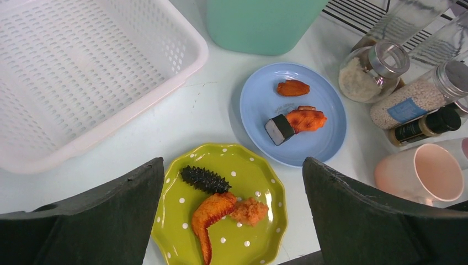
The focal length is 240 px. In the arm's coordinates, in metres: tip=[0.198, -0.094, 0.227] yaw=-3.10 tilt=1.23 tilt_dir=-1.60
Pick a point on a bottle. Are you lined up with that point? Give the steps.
Bottle: pixel (441, 121)
Where the gripper would land if lowered straight down: (206, 195)
Offset right in the image ≈ 0.363 m
Offset up in the image ≈ 0.112 m
Image right, in the arm's axes = (cos(yaw), sin(yaw)) = (cos(-3.10), sin(-3.10)) = (-0.999, -0.042)
Image up, in the arm's axes = (-sin(yaw), cos(yaw)) = (0.042, -0.999)
Move = offset right × image right + offset up × image up = 0.363 × (-0.999, -0.042) + 0.112 × (0.042, -0.999) = (-0.358, -0.127) m
Goal = tip + move = (0.198, -0.094) + (-0.358, -0.127) = (-0.160, -0.221) m
Distance to move = √((-0.358)² + (-0.127)²) = 0.380 m
Lined up (within 0.02 m)? 0.380 ≥ 0.02, so no
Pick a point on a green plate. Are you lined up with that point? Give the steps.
Green plate: pixel (250, 245)
Where the gripper would land if lowered straight down: (206, 195)
Offset right in the image ≈ 0.066 m
Offset up in the image ≈ -0.068 m
Image right, in the arm's axes = (cos(yaw), sin(yaw)) = (cos(-3.10), sin(-3.10)) = (-0.999, -0.042)
Image up, in the arm's axes = (-sin(yaw), cos(yaw)) = (0.042, -0.999)
Move = offset right × image right + offset up × image up = 0.066 × (-0.999, -0.042) + (-0.068) × (0.042, -0.999) = (-0.069, 0.065) m
Goal = tip + move = (0.198, -0.094) + (-0.069, 0.065) = (0.129, -0.029) m
Distance to move = √((-0.069)² + 0.065²) = 0.095 m
Lined up (within 0.02 m)? 0.095 ≥ 0.02, so no
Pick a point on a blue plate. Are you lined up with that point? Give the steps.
Blue plate: pixel (319, 143)
Where the gripper would land if lowered straight down: (206, 195)
Offset right in the image ≈ 0.197 m
Offset up in the image ≈ 0.093 m
Image right, in the arm's axes = (cos(yaw), sin(yaw)) = (cos(-3.10), sin(-3.10)) = (-0.999, -0.042)
Image up, in the arm's axes = (-sin(yaw), cos(yaw)) = (0.042, -0.999)
Move = offset right × image right + offset up × image up = 0.197 × (-0.999, -0.042) + 0.093 × (0.042, -0.999) = (-0.193, -0.101) m
Goal = tip + move = (0.198, -0.094) + (-0.193, -0.101) = (0.005, -0.195) m
Distance to move = √((-0.193)² + (-0.101)²) = 0.218 m
Lined up (within 0.02 m)? 0.218 ≥ 0.02, so no
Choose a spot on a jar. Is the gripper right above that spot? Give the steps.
Jar: pixel (374, 65)
Where the gripper would land if lowered straight down: (206, 195)
Offset right in the image ≈ 0.266 m
Offset up in the image ≈ 0.206 m
Image right, in the arm's axes = (cos(yaw), sin(yaw)) = (cos(-3.10), sin(-3.10)) = (-0.999, -0.042)
Image up, in the arm's axes = (-sin(yaw), cos(yaw)) = (0.042, -0.999)
Move = offset right × image right + offset up × image up = 0.266 × (-0.999, -0.042) + 0.206 × (0.042, -0.999) = (-0.257, -0.217) m
Goal = tip + move = (0.198, -0.094) + (-0.257, -0.217) = (-0.059, -0.311) m
Distance to move = √((-0.257)² + (-0.217)²) = 0.336 m
Lined up (within 0.02 m)? 0.336 ≥ 0.02, so no
